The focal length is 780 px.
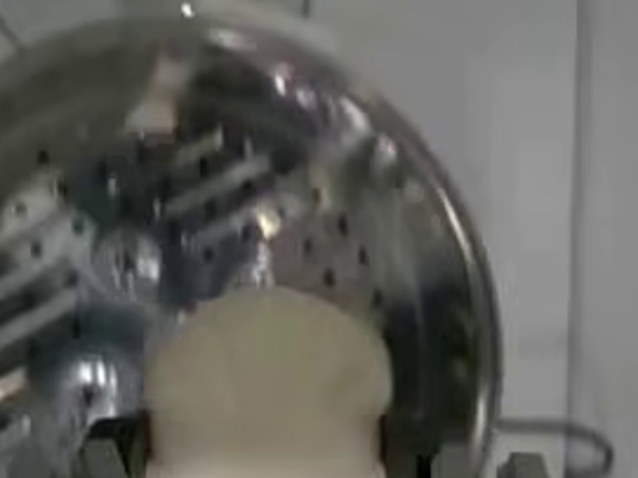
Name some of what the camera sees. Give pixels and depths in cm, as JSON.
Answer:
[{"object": "baozi", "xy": [262, 375], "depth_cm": 21.3}, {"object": "perforated tray", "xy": [34, 297], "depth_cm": 38.4}]

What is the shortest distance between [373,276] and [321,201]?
0.052m

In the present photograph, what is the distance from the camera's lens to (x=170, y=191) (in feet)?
1.389

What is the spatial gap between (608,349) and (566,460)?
0.297ft

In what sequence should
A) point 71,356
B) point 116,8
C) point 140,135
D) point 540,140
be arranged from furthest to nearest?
1. point 540,140
2. point 116,8
3. point 140,135
4. point 71,356

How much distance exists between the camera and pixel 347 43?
0.657 m

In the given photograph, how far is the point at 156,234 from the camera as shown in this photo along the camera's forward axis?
0.415 metres

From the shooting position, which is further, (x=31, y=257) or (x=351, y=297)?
(x=351, y=297)

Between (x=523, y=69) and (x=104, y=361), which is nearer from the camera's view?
(x=104, y=361)

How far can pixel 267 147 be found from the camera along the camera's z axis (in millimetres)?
446

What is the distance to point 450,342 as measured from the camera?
1.272 ft

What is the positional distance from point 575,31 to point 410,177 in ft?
1.361

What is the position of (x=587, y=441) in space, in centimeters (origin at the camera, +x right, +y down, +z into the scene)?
(19.9, 15.3, 61.1)

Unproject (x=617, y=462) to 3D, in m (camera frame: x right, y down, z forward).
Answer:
(0.207, 0.157, 0.571)

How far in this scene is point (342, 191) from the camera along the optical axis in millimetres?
449

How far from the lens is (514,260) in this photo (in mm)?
644

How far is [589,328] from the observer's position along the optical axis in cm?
64.0

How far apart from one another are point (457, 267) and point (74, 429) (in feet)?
0.662
